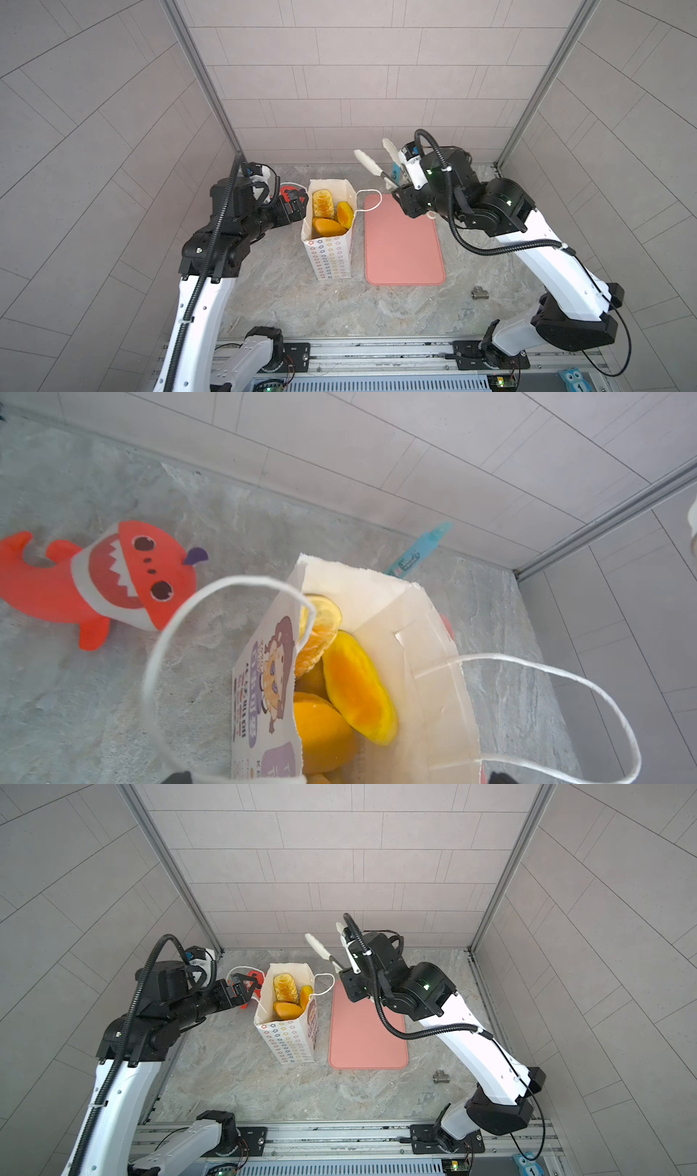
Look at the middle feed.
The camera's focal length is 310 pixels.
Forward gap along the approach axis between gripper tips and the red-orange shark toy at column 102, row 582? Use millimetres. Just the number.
252
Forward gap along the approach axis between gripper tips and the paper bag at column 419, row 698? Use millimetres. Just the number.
157
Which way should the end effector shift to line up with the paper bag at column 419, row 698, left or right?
right
